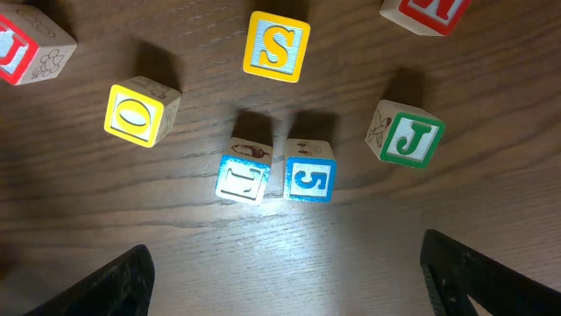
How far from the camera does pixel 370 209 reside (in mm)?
216

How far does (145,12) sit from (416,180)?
0.683 feet

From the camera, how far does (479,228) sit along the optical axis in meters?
0.222

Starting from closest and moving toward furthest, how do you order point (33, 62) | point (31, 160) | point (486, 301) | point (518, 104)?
point (486, 301), point (33, 62), point (518, 104), point (31, 160)

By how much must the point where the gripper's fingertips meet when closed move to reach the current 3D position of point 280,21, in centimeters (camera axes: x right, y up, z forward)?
(0.1, 10.0, 4.3)

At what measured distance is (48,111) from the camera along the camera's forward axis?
189 millimetres

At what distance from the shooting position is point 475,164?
0.653 ft

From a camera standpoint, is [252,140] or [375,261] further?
[375,261]

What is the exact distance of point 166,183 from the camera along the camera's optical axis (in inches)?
8.28

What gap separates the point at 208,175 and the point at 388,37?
0.489ft

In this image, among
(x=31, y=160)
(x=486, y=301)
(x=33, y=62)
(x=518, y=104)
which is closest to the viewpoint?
(x=486, y=301)

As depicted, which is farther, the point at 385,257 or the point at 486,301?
the point at 385,257

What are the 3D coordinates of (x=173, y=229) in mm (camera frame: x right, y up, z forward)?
(-84, -59, 228)

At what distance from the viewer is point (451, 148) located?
0.639ft

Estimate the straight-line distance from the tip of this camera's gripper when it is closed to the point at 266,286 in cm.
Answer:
17.7

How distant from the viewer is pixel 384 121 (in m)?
0.167

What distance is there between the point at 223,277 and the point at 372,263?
129 millimetres

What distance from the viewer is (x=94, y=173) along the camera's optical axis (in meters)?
0.208

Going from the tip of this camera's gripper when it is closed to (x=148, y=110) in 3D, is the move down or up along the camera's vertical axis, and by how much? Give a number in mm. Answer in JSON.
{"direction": "up", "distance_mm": 61}

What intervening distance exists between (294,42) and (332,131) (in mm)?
70

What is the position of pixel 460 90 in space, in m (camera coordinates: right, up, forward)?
(0.116, 0.042, 0.179)

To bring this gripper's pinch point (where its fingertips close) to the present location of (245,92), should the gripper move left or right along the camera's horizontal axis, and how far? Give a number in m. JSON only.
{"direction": "left", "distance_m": 0.020}

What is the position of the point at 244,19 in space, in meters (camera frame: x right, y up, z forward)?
(-0.019, 0.079, 0.165)

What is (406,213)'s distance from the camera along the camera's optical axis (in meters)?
0.217

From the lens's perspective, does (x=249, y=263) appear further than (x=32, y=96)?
Yes

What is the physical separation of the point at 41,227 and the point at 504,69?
1.164 feet

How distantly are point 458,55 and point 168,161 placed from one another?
20.0 centimetres
